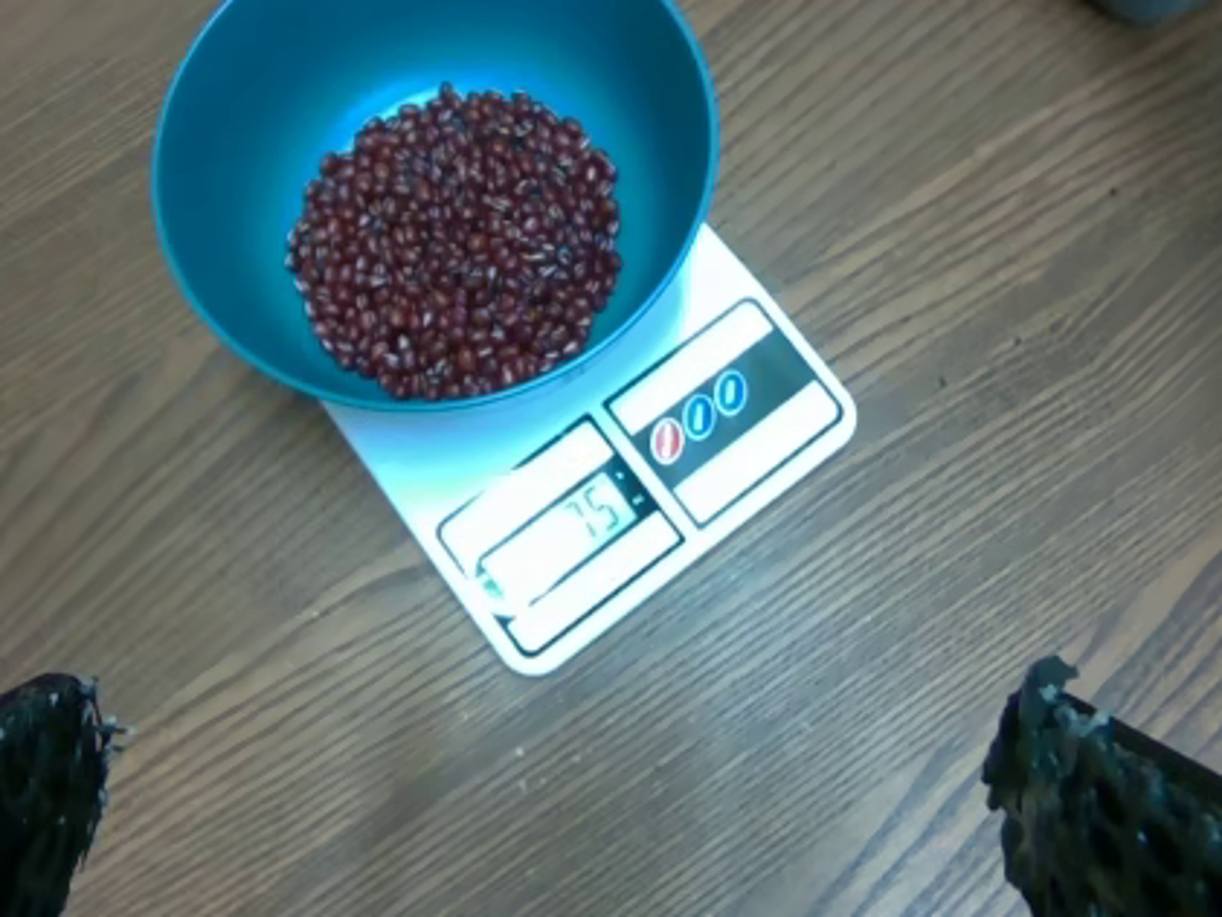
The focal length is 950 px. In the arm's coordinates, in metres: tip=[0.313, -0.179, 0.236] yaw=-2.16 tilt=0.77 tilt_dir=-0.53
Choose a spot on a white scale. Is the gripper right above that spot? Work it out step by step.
White scale: at (642, 465)
Spot straight below the gripper: (596, 714)
Offset right in the picture ~ 0.017 m
Offset up in the picture ~ 0.083 m
Picture right, in the arm's axes = (cos(yaw), sin(yaw)) = (cos(-2.16), sin(-2.16)) = (-0.556, -0.831)
Picture up, in the arm's axes = (-sin(yaw), cos(yaw)) = (0.831, -0.556)
Move = offset right * picture right + offset up * picture up = 0.017 * (-0.556, -0.831) + 0.083 * (0.831, -0.556) = (0.060, -0.060) m
Target = tip + move = (0.313, -0.179) + (0.060, -0.060) = (0.373, -0.239) m
Length of the move = sqrt(0.060**2 + (-0.060)**2) = 0.085 m
Lined up (within 0.02 m)? 0.085 >= 0.02, so no
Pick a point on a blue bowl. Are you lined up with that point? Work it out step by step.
Blue bowl: at (256, 73)
Spot straight below the gripper: (596, 714)
Offset right in the picture ~ -0.111 m
Offset up in the picture ~ 0.202 m
Picture right, in the arm's axes = (cos(yaw), sin(yaw)) = (cos(-2.16), sin(-2.16)) = (-0.556, -0.831)
Picture up, in the arm's axes = (-sin(yaw), cos(yaw)) = (0.831, -0.556)
Move = offset right * picture right + offset up * picture up = -0.111 * (-0.556, -0.831) + 0.202 * (0.831, -0.556) = (0.230, -0.020) m
Target = tip + move = (0.313, -0.179) + (0.230, -0.020) = (0.543, -0.199) m
Length of the move = sqrt(0.230**2 + (-0.020)**2) = 0.231 m
Lined up (within 0.02 m)? 0.231 >= 0.02, so no
